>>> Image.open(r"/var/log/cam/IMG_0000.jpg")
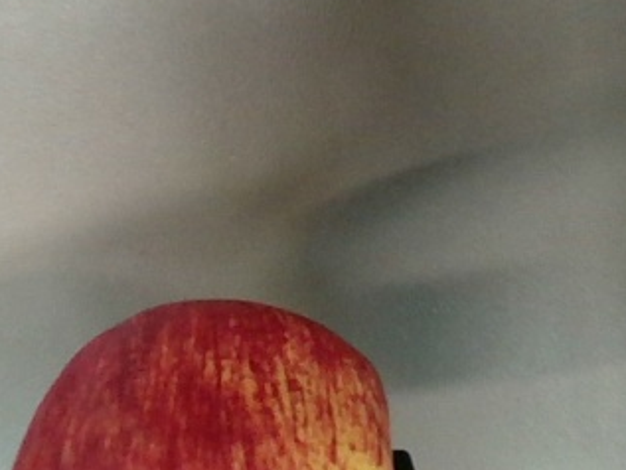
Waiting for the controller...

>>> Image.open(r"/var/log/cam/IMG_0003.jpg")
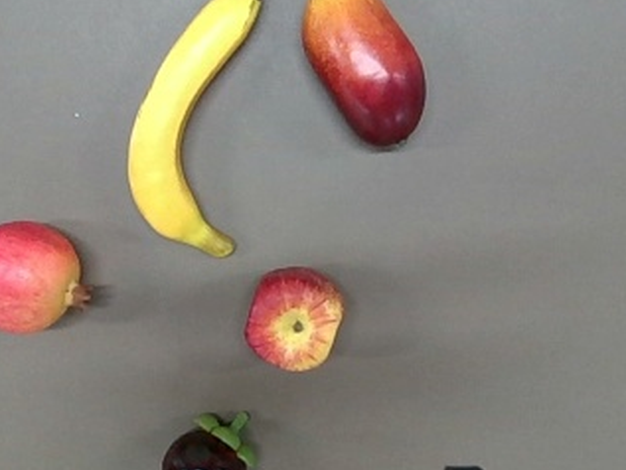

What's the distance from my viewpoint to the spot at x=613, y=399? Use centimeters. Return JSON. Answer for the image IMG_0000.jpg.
{"value_cm": 21.4}
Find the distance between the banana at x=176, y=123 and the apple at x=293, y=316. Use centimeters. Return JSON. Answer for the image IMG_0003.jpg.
{"value_cm": 15.1}
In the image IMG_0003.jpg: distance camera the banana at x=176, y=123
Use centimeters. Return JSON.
{"value_cm": 51.2}
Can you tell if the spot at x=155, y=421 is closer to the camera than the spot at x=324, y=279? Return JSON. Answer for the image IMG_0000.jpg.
{"value": true}
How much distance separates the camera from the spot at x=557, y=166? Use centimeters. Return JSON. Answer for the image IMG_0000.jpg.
{"value_cm": 17.1}
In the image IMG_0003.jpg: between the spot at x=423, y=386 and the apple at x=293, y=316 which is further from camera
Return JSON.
{"value": "spot at x=423, y=386"}
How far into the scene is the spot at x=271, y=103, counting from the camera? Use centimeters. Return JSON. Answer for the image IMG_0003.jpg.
{"value_cm": 54.3}
